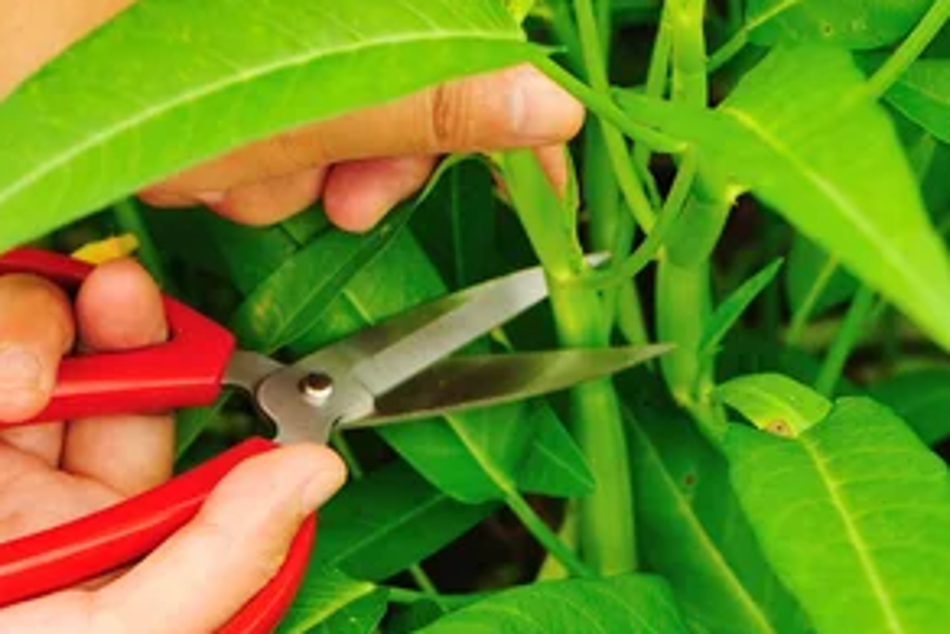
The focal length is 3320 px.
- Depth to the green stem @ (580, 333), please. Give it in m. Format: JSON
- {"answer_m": 0.75}
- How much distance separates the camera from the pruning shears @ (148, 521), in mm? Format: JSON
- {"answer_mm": 738}
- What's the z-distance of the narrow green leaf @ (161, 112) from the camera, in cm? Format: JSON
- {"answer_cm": 57}
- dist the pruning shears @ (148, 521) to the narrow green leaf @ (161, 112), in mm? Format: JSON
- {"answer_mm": 194}
